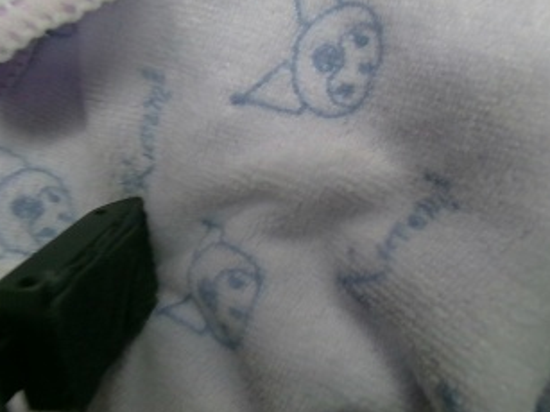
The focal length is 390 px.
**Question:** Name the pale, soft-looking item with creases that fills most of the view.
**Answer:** A printed cloth.

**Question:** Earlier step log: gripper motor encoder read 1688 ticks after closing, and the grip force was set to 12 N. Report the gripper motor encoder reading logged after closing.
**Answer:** The encoder read 1688 ticks after closing.

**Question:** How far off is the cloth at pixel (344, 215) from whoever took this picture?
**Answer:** 62 mm

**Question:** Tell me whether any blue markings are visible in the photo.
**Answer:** Yes, blue markings are visible.

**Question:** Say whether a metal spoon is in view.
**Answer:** No, there is no metal spoon in view.

